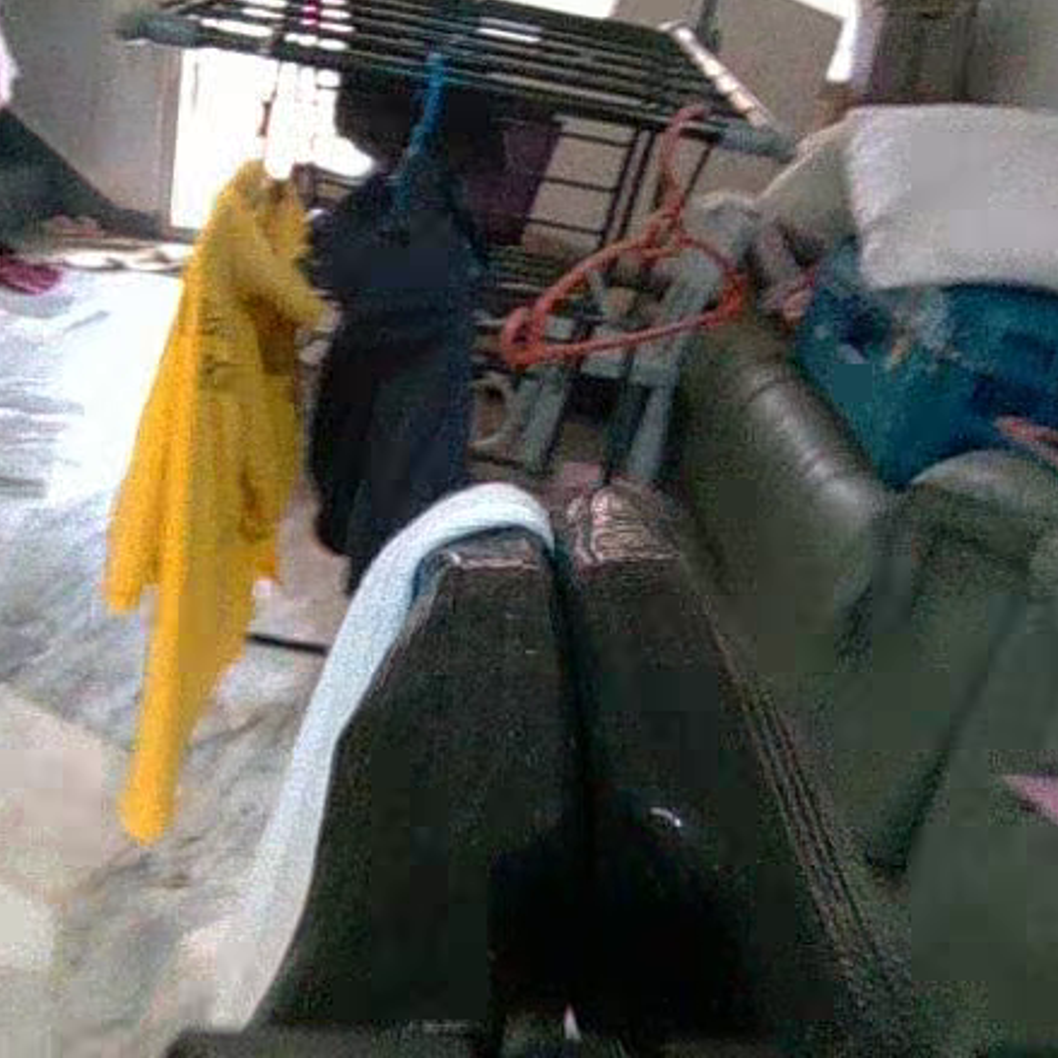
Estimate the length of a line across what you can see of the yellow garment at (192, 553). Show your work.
Actual size ~ 56.8 cm
Opposite edges: (134, 834), (270, 183)
Size in pixels = sqrt((270 - 134)**2 + (834 - 183)**2) = 665 px
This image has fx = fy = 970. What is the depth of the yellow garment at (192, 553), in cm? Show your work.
Depth = focal length * actual size / size in pixels = 970 * 56.8 / 665 = 82.9 cm
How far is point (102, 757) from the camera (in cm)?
111.8
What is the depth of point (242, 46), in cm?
74.6
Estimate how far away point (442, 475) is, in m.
0.829
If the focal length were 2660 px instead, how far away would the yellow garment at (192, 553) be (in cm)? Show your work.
Depth = focal length * actual size / size in pixels = 2660 * 56.8 / 665 = 227.2 cm
